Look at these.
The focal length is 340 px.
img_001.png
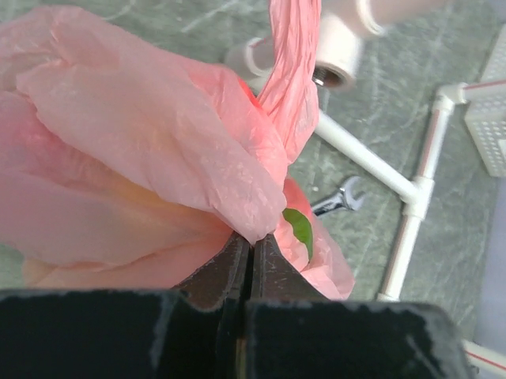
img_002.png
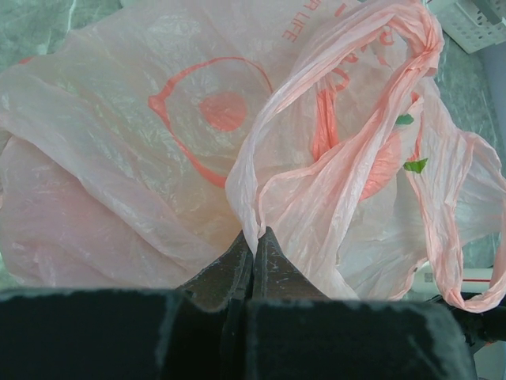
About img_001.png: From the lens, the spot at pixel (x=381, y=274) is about 522 millimetres away.
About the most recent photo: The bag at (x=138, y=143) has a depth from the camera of 218 millimetres.
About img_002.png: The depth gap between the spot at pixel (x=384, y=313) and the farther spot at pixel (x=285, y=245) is 120 millimetres.
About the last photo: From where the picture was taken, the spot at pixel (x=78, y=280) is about 211 millimetres away.
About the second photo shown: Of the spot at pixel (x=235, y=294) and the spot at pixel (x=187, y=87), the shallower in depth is the spot at pixel (x=235, y=294).
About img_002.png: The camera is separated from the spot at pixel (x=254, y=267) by 97 millimetres.
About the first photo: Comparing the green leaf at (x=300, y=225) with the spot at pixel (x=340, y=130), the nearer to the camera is the green leaf at (x=300, y=225).
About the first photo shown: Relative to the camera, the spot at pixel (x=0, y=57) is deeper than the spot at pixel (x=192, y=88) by 29 millimetres.
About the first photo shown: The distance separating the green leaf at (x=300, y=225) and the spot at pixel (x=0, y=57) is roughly 173 millimetres.
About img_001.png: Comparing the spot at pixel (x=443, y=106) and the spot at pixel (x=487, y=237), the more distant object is the spot at pixel (x=487, y=237).
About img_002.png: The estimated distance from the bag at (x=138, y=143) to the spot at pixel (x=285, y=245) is 121 millimetres.
